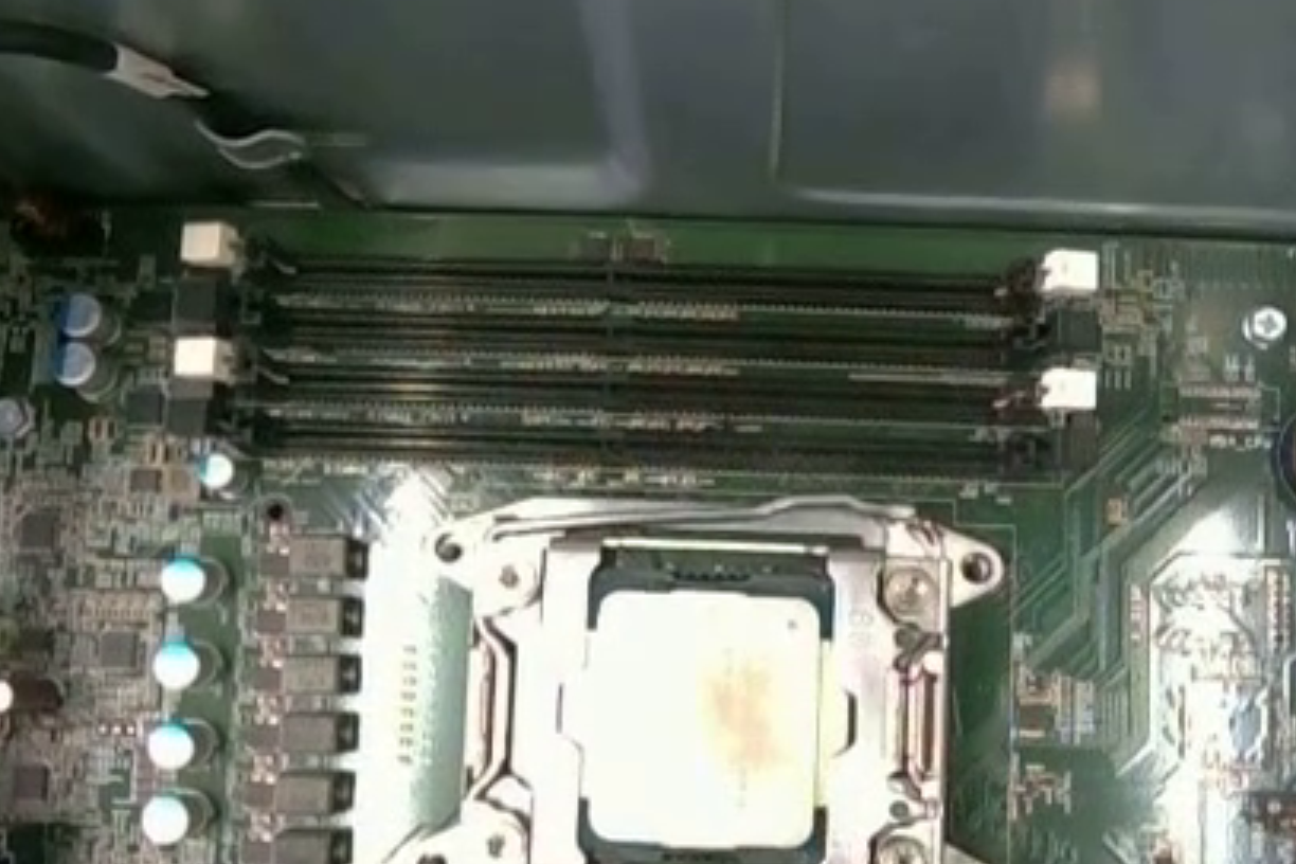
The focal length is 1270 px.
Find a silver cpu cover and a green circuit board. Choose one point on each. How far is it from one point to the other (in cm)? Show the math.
Silver cpu cover: pixel (706, 732), depth ≈ 21.4 cm
Green circuit board: pixel (1208, 671), depth ≈ 22.4 cm
Difference across the image ≈ 8.9 cm
Depth difference = 22.4 - 21.4 = 1.0 cm
Distance = √(difference across the image² + depth difference²) = √(8.9² + 1.0²) = 9.0 cm
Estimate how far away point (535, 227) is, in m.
0.230
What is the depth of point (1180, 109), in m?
0.187
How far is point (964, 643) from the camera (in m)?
0.224
